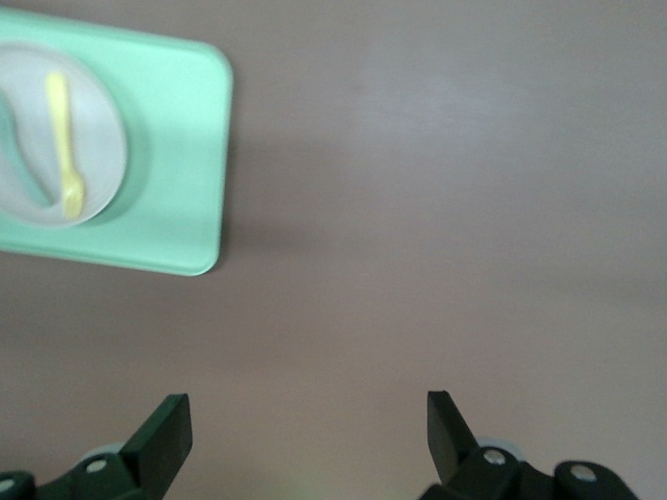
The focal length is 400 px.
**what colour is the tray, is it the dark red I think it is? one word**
Green

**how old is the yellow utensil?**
Can't tell its age from the photo.

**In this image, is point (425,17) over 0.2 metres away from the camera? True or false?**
True.

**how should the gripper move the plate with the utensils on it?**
Keep it level and move it slowly so the utensils don't slide off.

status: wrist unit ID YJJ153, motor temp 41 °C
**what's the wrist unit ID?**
The wrist unit ID is YJJ153.

